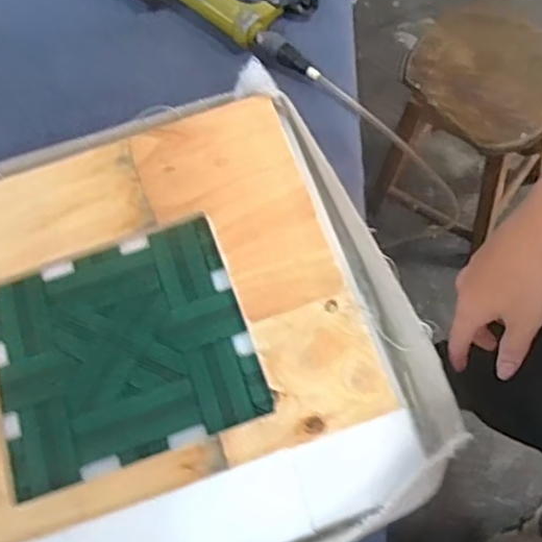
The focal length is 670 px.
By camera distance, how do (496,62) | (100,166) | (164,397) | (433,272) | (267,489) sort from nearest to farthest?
1. (267,489)
2. (164,397)
3. (100,166)
4. (496,62)
5. (433,272)

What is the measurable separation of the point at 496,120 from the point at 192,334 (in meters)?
0.751

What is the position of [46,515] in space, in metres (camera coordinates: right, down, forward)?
(-0.189, 0.208, 0.576)

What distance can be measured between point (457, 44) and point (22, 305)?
89.4 cm

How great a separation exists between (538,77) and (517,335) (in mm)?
783

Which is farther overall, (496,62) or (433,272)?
(433,272)

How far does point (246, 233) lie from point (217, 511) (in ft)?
0.829

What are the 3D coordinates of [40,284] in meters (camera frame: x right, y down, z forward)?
(-0.223, 0.014, 0.670)

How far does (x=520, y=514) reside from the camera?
4.300ft

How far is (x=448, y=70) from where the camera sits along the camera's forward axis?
117.3cm

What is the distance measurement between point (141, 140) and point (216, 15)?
0.744 feet

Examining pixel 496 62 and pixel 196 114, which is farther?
pixel 496 62

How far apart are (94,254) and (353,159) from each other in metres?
0.299

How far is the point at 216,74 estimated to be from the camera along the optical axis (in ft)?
2.629

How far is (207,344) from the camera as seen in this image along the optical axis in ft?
2.038

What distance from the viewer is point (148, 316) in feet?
2.103

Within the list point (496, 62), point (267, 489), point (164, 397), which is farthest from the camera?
point (496, 62)

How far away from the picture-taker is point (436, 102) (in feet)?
3.792

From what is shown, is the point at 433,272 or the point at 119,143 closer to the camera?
the point at 119,143

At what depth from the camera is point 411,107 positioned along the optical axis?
1190mm

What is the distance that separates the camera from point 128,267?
66.0 cm

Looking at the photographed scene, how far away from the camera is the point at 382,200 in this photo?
1.519 meters

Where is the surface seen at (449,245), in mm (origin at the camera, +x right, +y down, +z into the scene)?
(417, -59, 1523)
